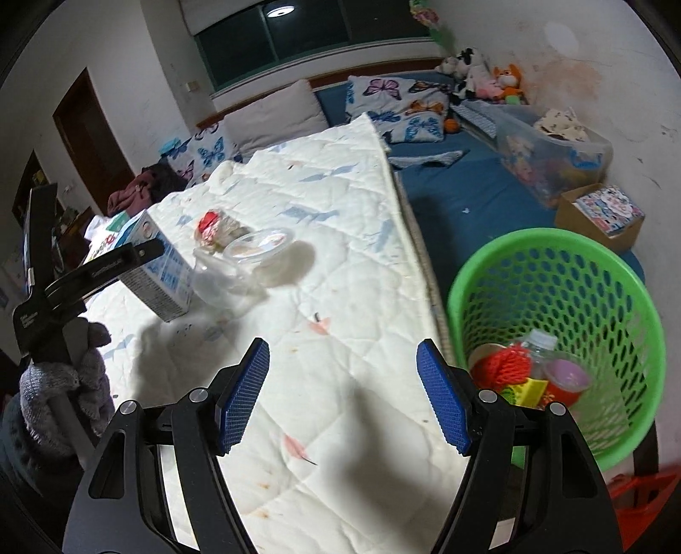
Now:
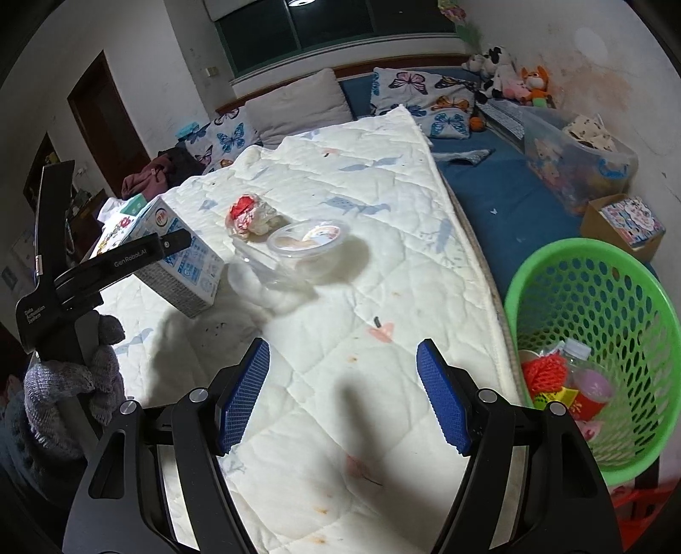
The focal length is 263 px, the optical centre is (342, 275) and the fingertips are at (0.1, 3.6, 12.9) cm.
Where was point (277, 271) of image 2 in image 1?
[235, 276]
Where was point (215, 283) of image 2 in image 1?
[189, 291]
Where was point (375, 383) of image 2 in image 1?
[311, 371]
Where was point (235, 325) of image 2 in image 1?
[200, 326]
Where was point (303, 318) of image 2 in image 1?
[255, 316]
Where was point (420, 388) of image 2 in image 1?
[350, 375]
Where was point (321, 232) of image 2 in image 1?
[271, 240]
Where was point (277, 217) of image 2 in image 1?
[240, 228]
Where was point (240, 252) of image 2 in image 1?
[200, 262]
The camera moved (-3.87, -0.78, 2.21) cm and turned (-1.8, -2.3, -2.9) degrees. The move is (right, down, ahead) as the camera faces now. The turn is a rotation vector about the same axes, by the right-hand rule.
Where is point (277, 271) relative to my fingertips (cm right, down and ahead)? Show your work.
Same point in image 1: (235, 276)
Lens distortion: too large to triangulate
Depth ≈ 21.6 cm
Right of the camera ≈ -5.5 cm
Down from the camera ≈ -0.3 cm
Offset = (right, down, depth) - fingertips = (-5.5, -0.3, 21.6) - (0.1, 3.6, 12.9) = (-5.6, -3.9, 8.7) cm
Would the fingertips close on that exact spot? no
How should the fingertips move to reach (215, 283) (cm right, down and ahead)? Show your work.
Same point in image 1: (189, 291)
Lens distortion: too large to triangulate
Depth ≈ 24.0 cm
Right of the camera ≈ -12.7 cm
Down from the camera ≈ 0.8 cm
Offset = (right, down, depth) - fingertips = (-12.7, 0.8, 24.0) - (0.1, 3.6, 12.9) = (-12.8, -2.8, 11.1) cm
Would the fingertips close on that exact spot? no
